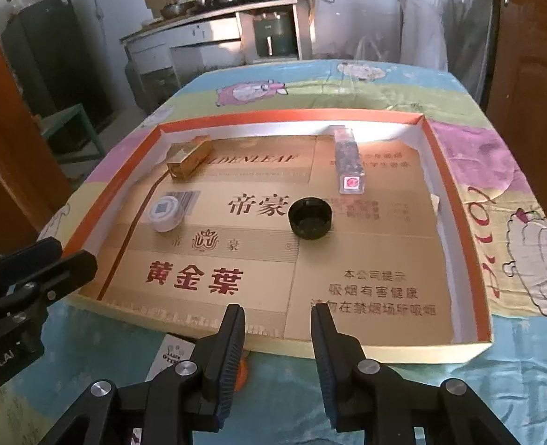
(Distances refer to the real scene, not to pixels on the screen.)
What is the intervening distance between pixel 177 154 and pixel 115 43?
2677mm

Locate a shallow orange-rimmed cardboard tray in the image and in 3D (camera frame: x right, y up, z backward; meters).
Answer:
(453,180), at (0.129, 0.032, -0.177)

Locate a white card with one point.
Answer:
[172,355]

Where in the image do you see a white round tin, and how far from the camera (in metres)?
[166,211], 0.223 metres

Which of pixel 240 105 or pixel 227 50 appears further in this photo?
pixel 227 50

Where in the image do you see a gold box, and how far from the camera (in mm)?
[187,157], 268 mm

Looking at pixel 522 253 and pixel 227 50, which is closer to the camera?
pixel 522 253

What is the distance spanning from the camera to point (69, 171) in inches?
61.58

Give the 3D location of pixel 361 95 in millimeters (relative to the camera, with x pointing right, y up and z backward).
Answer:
(122, 180, -366)

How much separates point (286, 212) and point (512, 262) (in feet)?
0.595

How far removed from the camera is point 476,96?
0.928 metres

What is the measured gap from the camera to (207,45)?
165.0cm

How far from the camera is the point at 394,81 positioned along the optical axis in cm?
40.5

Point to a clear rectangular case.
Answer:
(348, 161)

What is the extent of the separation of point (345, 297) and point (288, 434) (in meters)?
0.087

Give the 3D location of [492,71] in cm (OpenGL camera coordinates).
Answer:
(81.3, 58.6, -73.7)

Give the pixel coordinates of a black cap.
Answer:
(309, 217)

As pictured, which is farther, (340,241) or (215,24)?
(215,24)

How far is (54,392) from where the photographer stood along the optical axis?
14.0 cm

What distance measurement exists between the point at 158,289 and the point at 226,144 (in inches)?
7.13

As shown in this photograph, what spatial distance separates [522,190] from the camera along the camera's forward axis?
20.6 cm

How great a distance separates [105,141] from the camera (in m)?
2.062

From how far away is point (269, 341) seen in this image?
0.131m
